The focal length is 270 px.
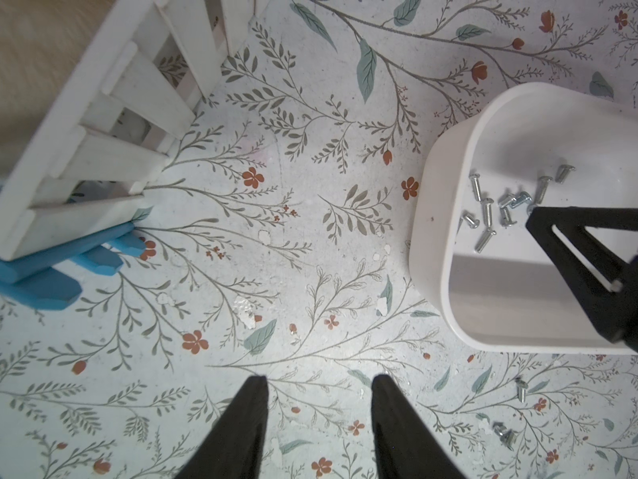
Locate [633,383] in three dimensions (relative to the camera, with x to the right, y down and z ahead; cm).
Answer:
(36.2, 15.4, 30.1)

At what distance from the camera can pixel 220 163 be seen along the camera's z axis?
0.193 metres

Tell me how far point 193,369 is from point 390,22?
0.290 m

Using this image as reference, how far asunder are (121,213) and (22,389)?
5.83 inches

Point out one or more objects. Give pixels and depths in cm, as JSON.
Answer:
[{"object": "desktop", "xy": [291, 165], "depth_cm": 20.2}, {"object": "crate", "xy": [95, 136], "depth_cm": 10.0}]

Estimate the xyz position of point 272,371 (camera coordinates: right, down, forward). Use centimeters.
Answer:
(-3.8, 10.2, 22.5)

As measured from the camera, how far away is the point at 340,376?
0.237 meters

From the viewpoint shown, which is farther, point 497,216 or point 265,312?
point 497,216

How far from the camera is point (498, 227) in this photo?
24.0 centimetres

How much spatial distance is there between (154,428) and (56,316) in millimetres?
107

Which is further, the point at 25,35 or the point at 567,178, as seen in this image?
the point at 567,178

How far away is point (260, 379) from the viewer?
93 millimetres

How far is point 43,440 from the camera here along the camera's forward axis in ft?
0.664

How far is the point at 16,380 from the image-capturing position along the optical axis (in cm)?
19.3

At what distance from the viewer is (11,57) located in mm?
114

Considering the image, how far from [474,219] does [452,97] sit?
3.83 inches

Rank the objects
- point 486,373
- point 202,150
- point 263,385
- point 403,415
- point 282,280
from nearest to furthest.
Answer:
point 403,415 → point 263,385 → point 202,150 → point 282,280 → point 486,373

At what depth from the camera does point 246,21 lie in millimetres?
168
